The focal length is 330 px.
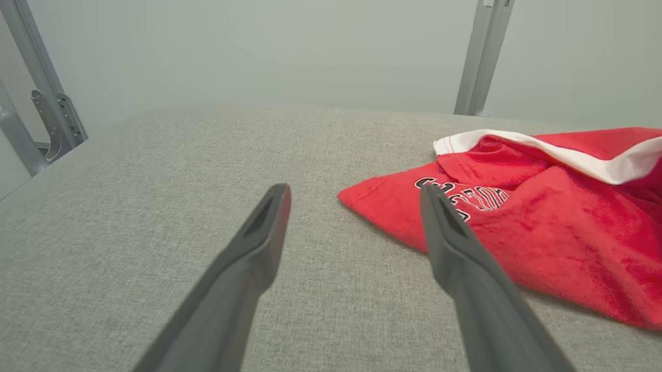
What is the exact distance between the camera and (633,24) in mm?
588

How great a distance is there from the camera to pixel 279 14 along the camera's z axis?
655 mm

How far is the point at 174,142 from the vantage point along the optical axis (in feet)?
1.172

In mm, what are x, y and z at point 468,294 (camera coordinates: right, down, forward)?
(31, 24, 71)

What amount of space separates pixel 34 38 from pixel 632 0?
1.289 meters

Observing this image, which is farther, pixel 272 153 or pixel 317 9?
pixel 317 9

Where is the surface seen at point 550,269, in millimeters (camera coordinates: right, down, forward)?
(130, 50, 185)

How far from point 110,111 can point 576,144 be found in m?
0.985

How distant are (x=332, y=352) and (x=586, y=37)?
0.787 m

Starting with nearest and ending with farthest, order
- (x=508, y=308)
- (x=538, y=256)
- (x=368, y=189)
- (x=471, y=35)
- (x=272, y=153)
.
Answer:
1. (x=508, y=308)
2. (x=538, y=256)
3. (x=368, y=189)
4. (x=272, y=153)
5. (x=471, y=35)

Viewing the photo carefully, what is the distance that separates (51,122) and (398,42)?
35.40 inches

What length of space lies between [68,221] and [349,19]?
58.5 cm

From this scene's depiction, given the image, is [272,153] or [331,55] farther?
[331,55]

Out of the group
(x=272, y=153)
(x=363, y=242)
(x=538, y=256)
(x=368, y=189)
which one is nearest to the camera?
(x=538, y=256)

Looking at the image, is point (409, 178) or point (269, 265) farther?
point (409, 178)

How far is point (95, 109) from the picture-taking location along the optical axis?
2.766 feet

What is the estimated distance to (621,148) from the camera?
228 mm

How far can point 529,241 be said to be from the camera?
0.191m

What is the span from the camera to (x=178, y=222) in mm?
254

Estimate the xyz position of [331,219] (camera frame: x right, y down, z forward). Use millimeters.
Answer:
(1, 25, 252)

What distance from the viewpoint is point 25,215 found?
0.894ft

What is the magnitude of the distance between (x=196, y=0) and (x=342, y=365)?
738 millimetres

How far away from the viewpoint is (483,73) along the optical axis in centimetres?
68.6
